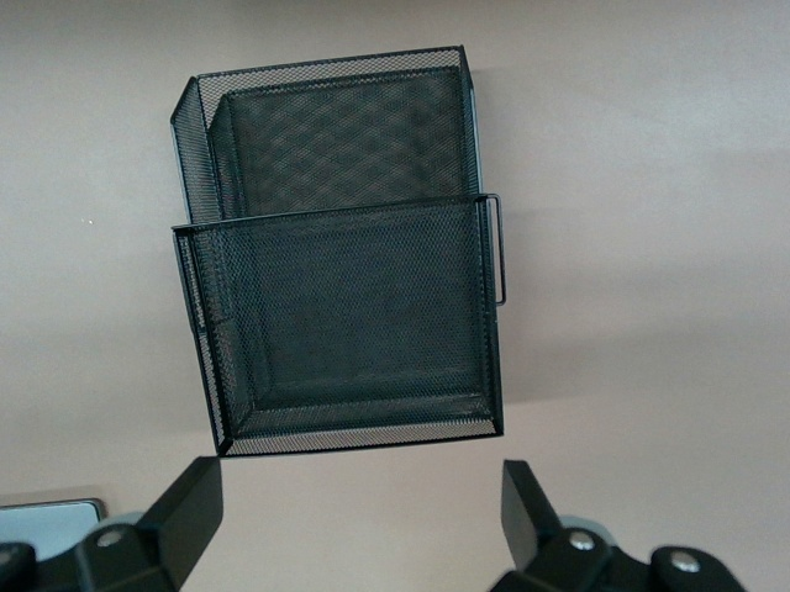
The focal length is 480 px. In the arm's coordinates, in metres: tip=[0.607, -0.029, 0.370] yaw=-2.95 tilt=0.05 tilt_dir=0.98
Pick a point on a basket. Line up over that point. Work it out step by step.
Basket: at (343, 321)
Going straight down, the gripper lands at: (397, 301)
Gap right in the image ~ -0.060 m
Gap up in the image ~ -0.021 m
Image right, in the arm's axes = (cos(yaw), sin(yaw)) = (cos(-2.95), sin(-2.95)) = (-0.982, -0.190)
Image up, in the arm's axes = (-sin(yaw), cos(yaw)) = (0.190, -0.982)
Move = gap right * image right + gap up * image up = -0.060 * (-0.982, -0.190) + (-0.021) * (0.190, -0.982) = (0.055, 0.032) m
New position = tip + move = (0.607, -0.029) + (0.055, 0.032) = (0.662, 0.003) m
Distance to move = sqrt(0.055**2 + 0.032**2) = 0.064 m
Lined up before moving (within 0.02 m)? 0.064 >= 0.02, so no
